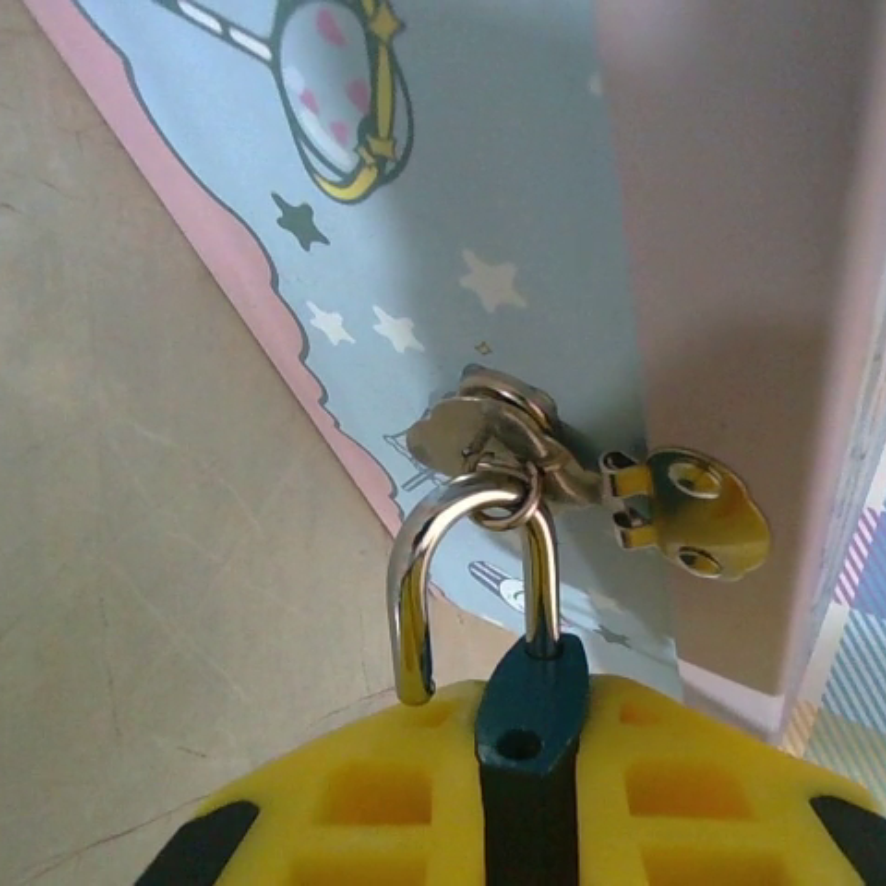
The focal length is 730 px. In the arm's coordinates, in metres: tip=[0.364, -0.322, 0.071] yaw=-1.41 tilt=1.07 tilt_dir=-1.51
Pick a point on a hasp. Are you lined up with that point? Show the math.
Hasp: pixel (691, 508)
Spot straight below the gripper: (257, 595)
Error right in the image ≈ 0.000 m
Error up in the image ≈ 0.038 m
Image right, in the arm's axes = (cos(yaw), sin(yaw)) = (cos(-1.41), sin(-1.41)) = (0.160, -0.987)
Image up, in the arm's axes = (-sin(yaw), cos(yaw)) = (0.987, 0.160)
Move = error right * image right + error up * image up = 0.000 * (0.160, -0.987) + 0.038 * (0.987, 0.160) = (0.038, 0.006) m
Target = tip + move = (0.364, -0.322) + (0.038, 0.006) = (0.402, -0.316) m
Length of the move = sqrt(0.038^2 + 0.006^2) = 0.038 m
Lined up (within 0.02 m)? 0.038 >= 0.02, so no
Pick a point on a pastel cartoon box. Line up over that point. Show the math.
Pastel cartoon box: pixel (497, 185)
Spot straight below the gripper: (257, 595)
Error right in the image ≈ -0.010 m, after correcting for the viewing angle (in raw pixels, the point is right of the landing spot)
Error up in the image ≈ 0.068 m
Image right, in the arm's axes = (cos(yaw), sin(yaw)) = (cos(-1.41), sin(-1.41)) = (0.160, -0.987)
Image up, in the arm's axes = (-sin(yaw), cos(yaw)) = (0.987, 0.160)
Move = error right * image right + error up * image up = -0.010 * (0.160, -0.987) + 0.068 * (0.987, 0.160) = (0.066, 0.021) m
Target = tip + move = (0.364, -0.322) + (0.066, 0.021) = (0.430, -0.301) m
Length of the move = sqrt(0.066^2 + 0.021^2) = 0.069 m
Lined up to begin with (within 0.02 m)? 0.069 >= 0.02, so no
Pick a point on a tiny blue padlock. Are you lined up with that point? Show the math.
Tiny blue padlock: pixel (530, 711)
Spot straight below the gripper: (257, 595)
Error right in the image ≈ -0.010 m, after correcting for the viewing angle (in raw pixels, the point is right of the landing spot)
Error up in the image ≈ 0.015 m, after correcting for the viewing angle (in raw pixels, the point is below the landing spot)
Image right, in the arm's axes = (cos(yaw), sin(yaw)) = (cos(-1.41), sin(-1.41)) = (0.160, -0.987)
Image up, in the arm's axes = (-sin(yaw), cos(yaw)) = (0.987, 0.160)
Move = error right * image right + error up * image up = -0.010 * (0.160, -0.987) + 0.015 * (0.987, 0.160) = (0.013, 0.012) m
Target = tip + move = (0.364, -0.322) + (0.013, 0.012) = (0.377, -0.310) m
Length of the move = sqrt(0.013^2 + 0.012^2) = 0.018 m
Lined up (within 0.02 m)? 0.018 < 0.02, so yes
